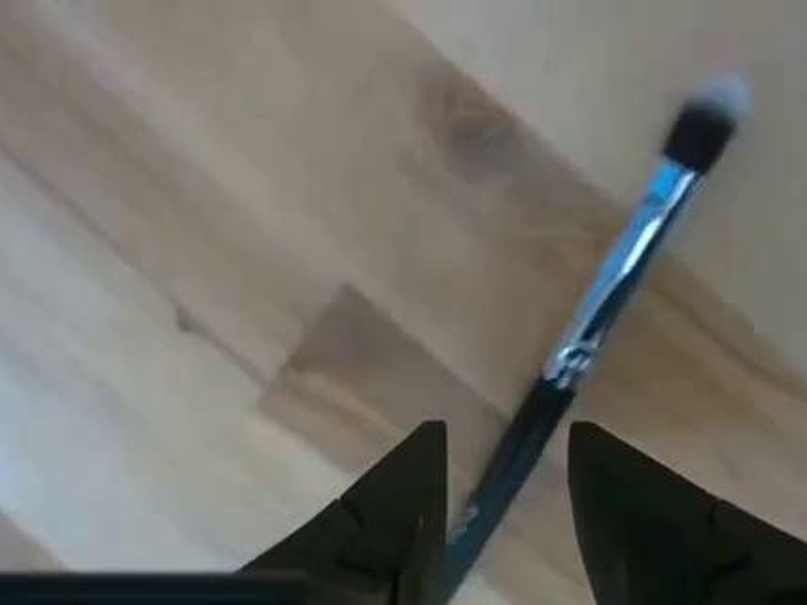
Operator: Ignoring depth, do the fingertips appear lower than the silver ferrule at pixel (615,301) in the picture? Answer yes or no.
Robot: Yes.
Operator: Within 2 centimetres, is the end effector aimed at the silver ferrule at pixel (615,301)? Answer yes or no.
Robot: No.
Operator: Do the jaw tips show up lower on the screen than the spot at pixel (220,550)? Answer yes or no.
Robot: No.
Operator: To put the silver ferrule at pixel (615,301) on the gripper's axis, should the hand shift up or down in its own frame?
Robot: Up.
